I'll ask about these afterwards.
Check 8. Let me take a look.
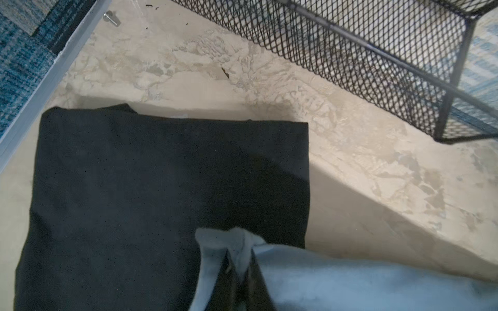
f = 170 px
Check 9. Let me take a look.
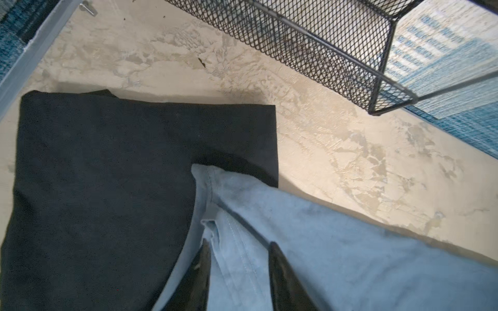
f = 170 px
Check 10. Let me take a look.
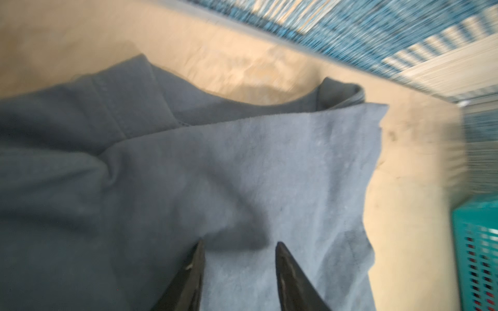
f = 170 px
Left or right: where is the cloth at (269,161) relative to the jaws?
right

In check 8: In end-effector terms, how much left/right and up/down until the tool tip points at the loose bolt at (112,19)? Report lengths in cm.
15.2 cm left / 12.7 cm up

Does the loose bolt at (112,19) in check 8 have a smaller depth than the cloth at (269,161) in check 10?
no

